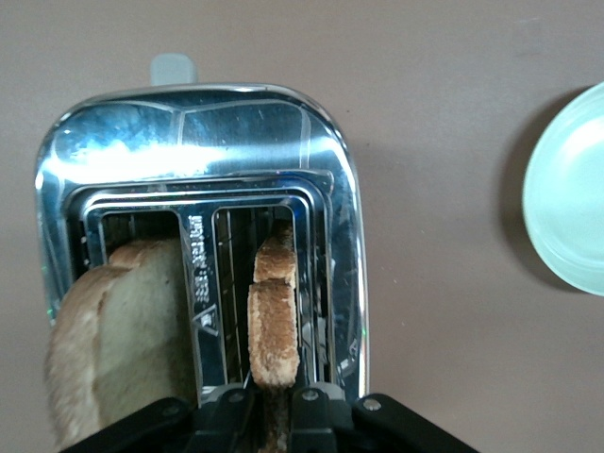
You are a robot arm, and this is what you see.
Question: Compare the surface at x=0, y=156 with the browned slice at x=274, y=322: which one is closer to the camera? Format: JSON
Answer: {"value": "browned slice at x=274, y=322"}

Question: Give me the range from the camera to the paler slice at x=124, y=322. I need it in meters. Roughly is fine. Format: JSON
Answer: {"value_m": 0.15}

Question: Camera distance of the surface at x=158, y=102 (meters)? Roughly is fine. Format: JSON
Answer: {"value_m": 0.16}

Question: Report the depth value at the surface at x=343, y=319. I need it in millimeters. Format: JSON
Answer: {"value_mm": 172}

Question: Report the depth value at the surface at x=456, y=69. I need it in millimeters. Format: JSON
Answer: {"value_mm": 327}

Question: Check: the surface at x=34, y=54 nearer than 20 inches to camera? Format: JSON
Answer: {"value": true}

